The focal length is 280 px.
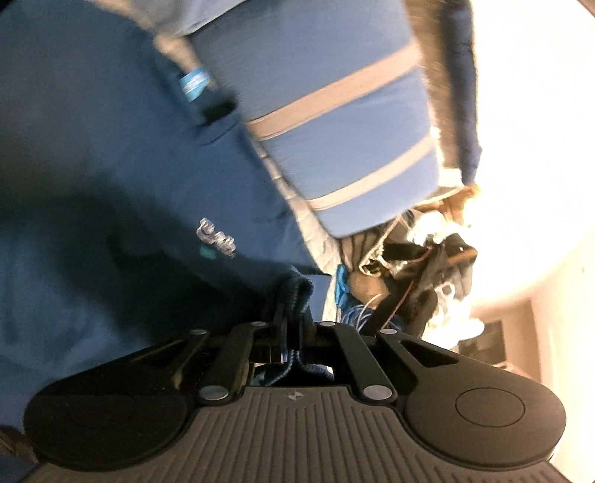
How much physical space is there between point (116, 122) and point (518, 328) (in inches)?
165.59

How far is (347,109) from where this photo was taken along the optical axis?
0.364 m

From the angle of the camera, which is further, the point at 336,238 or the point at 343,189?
the point at 336,238

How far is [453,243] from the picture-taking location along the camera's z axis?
1036 mm

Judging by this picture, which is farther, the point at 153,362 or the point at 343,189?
the point at 343,189

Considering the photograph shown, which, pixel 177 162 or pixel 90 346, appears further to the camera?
pixel 177 162

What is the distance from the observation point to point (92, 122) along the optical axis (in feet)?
0.479

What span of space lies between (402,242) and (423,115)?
0.322m

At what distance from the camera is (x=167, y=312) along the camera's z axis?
209 mm

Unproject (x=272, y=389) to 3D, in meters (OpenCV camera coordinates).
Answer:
(-0.006, 0.035, 0.061)

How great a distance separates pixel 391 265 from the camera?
2.146 ft

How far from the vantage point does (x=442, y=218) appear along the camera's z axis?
0.694 meters

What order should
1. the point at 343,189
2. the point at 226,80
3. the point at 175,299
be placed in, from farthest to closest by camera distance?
1. the point at 343,189
2. the point at 226,80
3. the point at 175,299

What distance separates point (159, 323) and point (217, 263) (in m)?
0.095

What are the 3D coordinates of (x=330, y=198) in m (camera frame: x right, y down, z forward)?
(0.066, -0.092, 0.516)

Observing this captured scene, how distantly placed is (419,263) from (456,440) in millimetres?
688

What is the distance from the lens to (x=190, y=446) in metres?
0.041

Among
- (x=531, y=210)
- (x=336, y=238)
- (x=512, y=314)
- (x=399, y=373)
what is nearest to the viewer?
(x=399, y=373)

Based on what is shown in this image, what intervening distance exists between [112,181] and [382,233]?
57.2 centimetres

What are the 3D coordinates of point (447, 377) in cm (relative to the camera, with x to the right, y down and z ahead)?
(4.1, 3.5, 6.0)

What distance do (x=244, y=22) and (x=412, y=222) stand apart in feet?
1.889

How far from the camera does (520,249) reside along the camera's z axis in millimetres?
1590

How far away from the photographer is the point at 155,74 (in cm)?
20.2
